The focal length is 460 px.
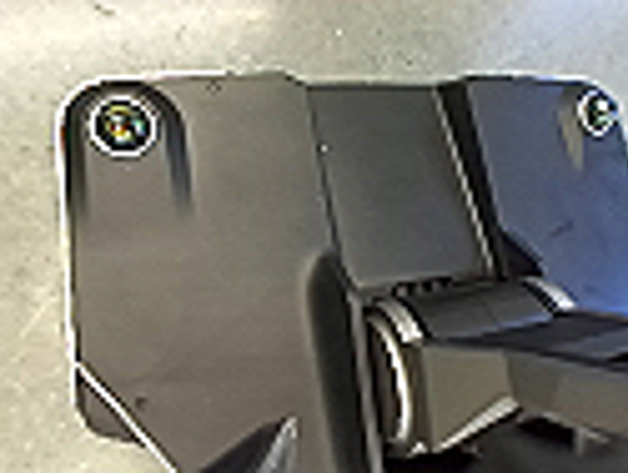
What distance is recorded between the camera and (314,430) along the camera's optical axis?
0.394 meters

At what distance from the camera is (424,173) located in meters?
0.525

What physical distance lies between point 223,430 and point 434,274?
259mm

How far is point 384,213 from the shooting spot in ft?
1.625

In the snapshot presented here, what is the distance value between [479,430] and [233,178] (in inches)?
11.60

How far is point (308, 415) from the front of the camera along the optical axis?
1.300ft

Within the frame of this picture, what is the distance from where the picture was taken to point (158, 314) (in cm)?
40.1

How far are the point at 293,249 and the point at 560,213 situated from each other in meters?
0.324

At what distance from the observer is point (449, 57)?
33.79 inches

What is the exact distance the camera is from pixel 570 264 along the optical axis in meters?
0.505

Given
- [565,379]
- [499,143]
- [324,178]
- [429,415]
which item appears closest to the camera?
[565,379]

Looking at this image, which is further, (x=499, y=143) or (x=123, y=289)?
(x=499, y=143)

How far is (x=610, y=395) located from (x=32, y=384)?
27.35 inches

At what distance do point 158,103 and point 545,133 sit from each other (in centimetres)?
43.5

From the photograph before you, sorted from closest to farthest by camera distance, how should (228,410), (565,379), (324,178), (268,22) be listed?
(565,379)
(228,410)
(324,178)
(268,22)

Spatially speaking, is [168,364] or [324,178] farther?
[324,178]

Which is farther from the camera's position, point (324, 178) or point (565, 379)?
point (324, 178)

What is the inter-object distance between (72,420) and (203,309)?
39.6 centimetres

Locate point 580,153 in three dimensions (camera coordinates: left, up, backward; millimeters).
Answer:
(-332, 104, -540)

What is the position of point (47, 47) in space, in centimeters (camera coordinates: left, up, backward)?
(38.1, 27.2, -69.6)

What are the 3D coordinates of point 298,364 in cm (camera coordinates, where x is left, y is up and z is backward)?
(1.3, -11.3, -40.4)

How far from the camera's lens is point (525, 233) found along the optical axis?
49.7cm

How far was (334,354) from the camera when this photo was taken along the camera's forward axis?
40.1 centimetres
